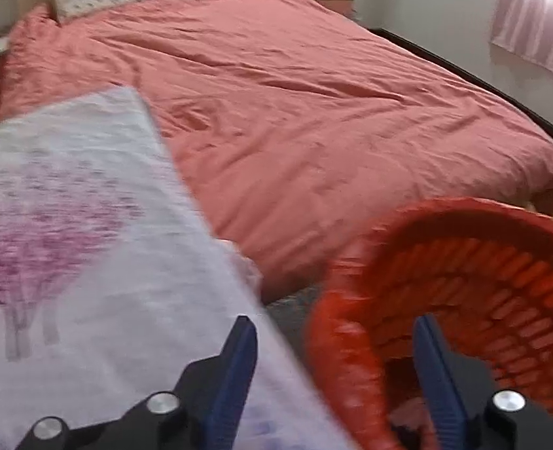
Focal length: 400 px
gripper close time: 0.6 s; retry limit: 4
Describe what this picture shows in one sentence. A gripper's dark fingers are in front of a white cloth with a pink and purple print and a red-orange plastic basket, with a bed covered in a salmon-pink sheet behind them.
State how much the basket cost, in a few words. Can't tell from the photo.
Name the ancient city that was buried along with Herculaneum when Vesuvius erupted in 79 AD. Pompeii
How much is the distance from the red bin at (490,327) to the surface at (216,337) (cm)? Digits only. 30.4
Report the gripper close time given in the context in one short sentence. The gripper close time is 0.6 s.
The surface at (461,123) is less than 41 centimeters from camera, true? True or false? False
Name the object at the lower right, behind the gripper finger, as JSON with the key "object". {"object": "plastic basket"}
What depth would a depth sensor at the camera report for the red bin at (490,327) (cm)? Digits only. 36.6
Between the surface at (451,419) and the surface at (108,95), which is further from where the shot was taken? surface at (108,95)
